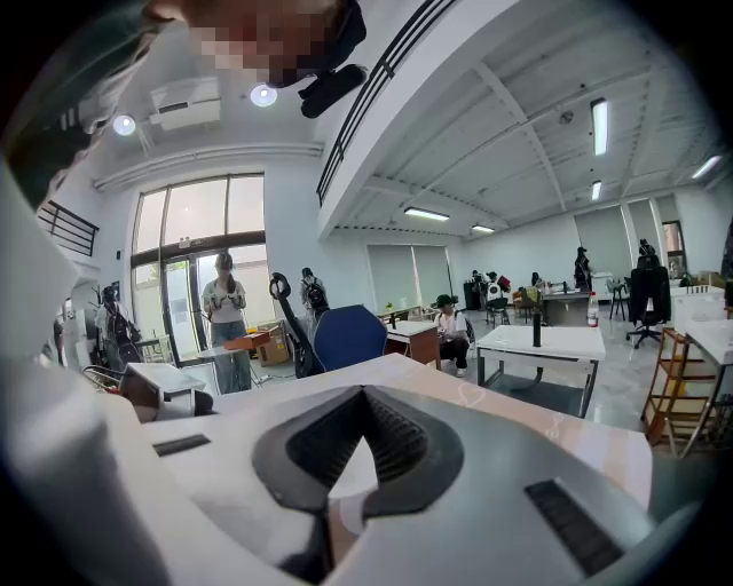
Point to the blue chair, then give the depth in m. [348, 334], 1.0 m
